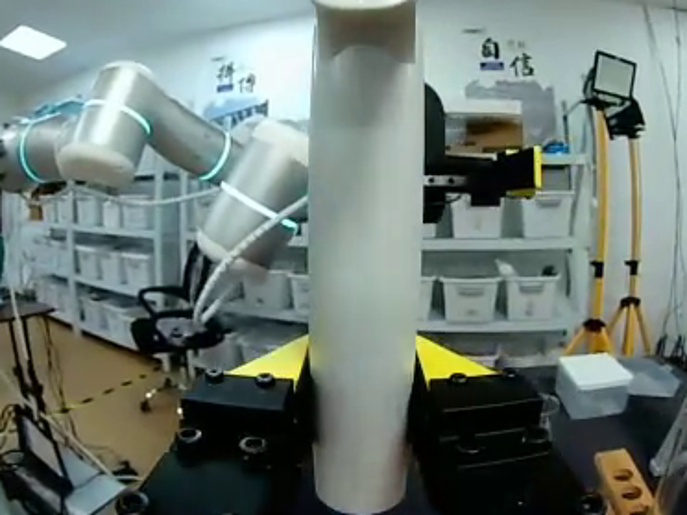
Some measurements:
<question>Distance of the pipette at [362, 246] relative to the point at [117, 106]?</question>
<answer>55 centimeters</answer>
<question>Distance of the point at [130, 388] relative to the point at [348, 296]?</question>
<answer>254 centimeters</answer>
<question>Distance of the point at [680, 71] relative to the point at [56, 229]?</question>
<answer>552 centimeters</answer>
<question>Distance of the point at [519, 312] relative to the point at [578, 222]?</question>
<answer>63 centimeters</answer>
<question>Where along the depth axis is the pipette at [362, 246], counting from the camera?</question>
<answer>8 centimeters</answer>
<question>What's the distance to the point at [56, 229] from the camera position?</question>
<answer>311 centimeters</answer>
